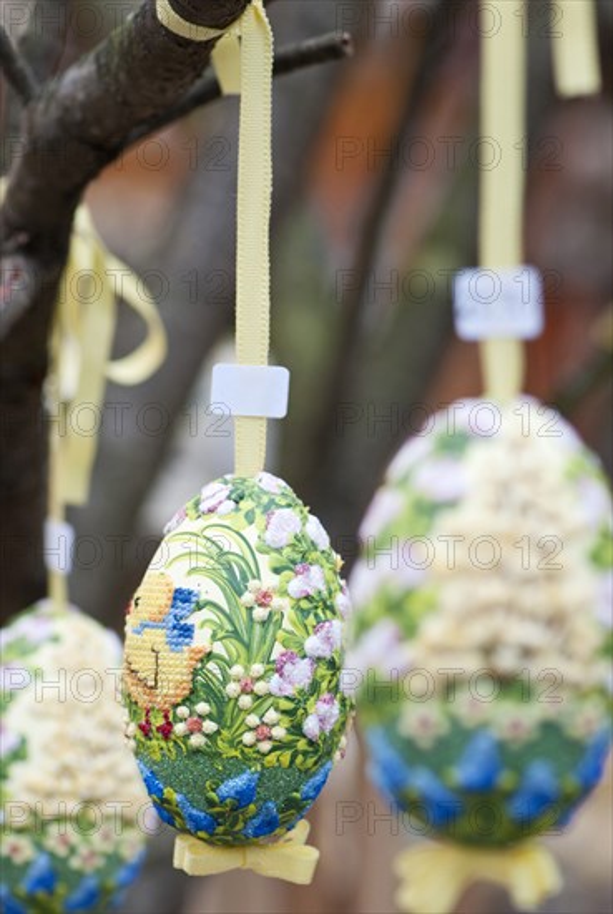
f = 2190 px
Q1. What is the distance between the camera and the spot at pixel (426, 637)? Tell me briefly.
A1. Somewhere near 20 in.

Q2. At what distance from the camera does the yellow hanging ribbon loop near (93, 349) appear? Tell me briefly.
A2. Roughly 21 in.

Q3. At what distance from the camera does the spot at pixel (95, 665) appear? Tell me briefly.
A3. 20 in or so.

